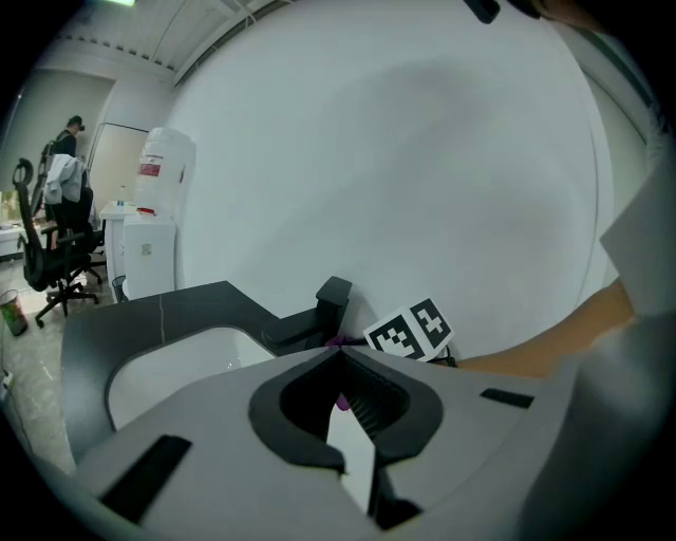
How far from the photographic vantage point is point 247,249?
428mm

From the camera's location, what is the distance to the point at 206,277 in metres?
0.545

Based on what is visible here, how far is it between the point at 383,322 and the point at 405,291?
0.128 meters

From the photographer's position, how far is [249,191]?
40.3 cm

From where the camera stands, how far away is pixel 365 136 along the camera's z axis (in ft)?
0.894

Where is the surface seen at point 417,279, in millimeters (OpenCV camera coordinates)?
(146, 17, 276)

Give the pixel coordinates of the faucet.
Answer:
(317, 317)

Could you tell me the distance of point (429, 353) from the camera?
147 mm

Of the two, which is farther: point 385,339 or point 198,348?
point 198,348

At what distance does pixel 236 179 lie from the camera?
0.422 m

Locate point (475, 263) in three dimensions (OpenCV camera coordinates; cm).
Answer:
(24.5, -1.2, 23.4)

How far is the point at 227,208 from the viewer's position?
0.448 metres

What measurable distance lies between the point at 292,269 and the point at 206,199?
518 mm

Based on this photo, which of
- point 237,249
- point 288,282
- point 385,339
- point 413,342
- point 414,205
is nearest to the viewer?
point 413,342

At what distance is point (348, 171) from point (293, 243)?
0.658 ft

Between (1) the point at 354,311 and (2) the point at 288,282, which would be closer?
(1) the point at 354,311

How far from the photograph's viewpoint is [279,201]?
366 mm

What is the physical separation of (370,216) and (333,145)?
0.187 m
